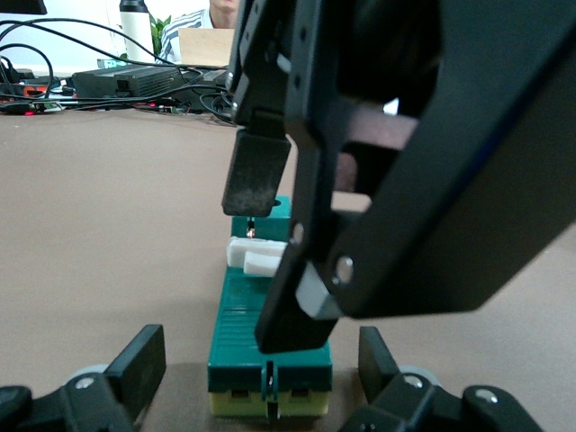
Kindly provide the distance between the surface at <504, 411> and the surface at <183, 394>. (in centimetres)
Best guess: 11.2 cm.
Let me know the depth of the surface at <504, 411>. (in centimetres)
Somewhere near 9.3 cm.
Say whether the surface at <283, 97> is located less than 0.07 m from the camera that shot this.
no
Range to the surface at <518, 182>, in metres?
Estimated at 0.060 m.
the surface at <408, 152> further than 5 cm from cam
yes
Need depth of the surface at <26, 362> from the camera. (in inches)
It's 5.9 in away.
